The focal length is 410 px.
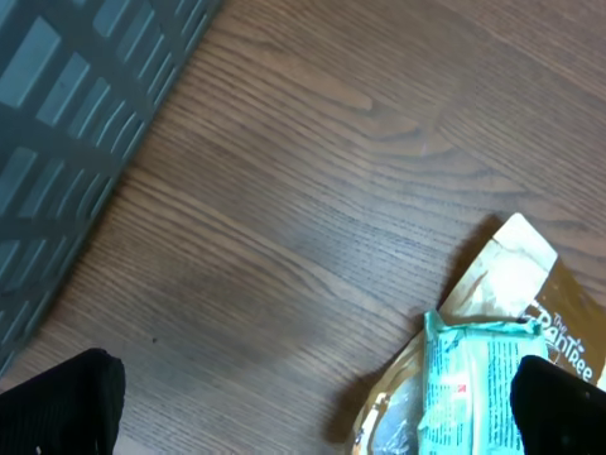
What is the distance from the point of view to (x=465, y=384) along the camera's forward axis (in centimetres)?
24.8

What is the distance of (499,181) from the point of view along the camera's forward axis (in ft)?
0.970

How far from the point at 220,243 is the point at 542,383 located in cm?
22.7

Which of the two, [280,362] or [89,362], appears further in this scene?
[280,362]

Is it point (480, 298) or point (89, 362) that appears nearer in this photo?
point (89, 362)

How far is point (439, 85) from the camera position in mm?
295

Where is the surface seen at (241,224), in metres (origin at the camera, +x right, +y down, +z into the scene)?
(-0.042, -0.002, 0.284)

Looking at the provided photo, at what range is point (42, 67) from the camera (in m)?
0.137

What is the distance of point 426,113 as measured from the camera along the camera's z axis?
29.4cm

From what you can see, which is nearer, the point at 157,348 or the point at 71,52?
the point at 71,52

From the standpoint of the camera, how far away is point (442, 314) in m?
0.282

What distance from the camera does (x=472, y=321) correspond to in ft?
0.868

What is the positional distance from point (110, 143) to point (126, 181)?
6.2cm

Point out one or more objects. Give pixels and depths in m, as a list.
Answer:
- table [350,190]: 0.289 m

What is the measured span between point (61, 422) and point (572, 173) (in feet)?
1.119

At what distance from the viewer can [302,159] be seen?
0.288 metres

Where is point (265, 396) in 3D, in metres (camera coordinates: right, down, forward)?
(-0.025, 0.116, 0.282)
